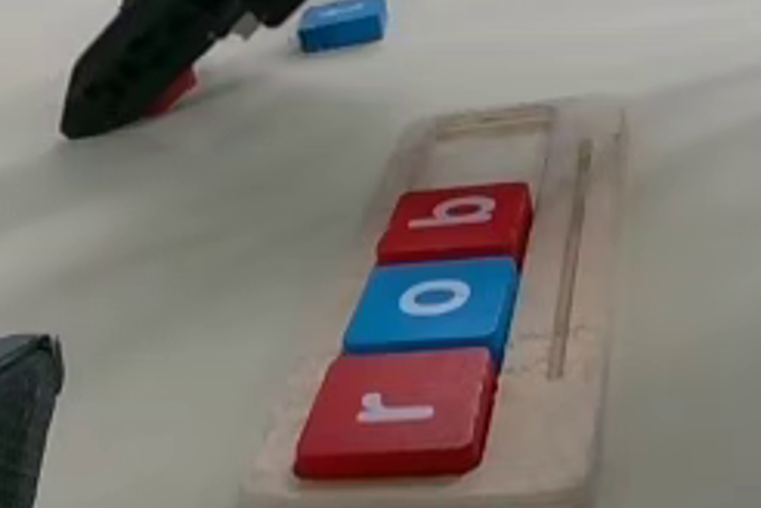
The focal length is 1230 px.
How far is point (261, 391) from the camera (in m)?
0.257
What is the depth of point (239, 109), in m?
0.409
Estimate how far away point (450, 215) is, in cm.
28.9
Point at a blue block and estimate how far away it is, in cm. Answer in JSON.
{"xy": [341, 26], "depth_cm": 43.3}
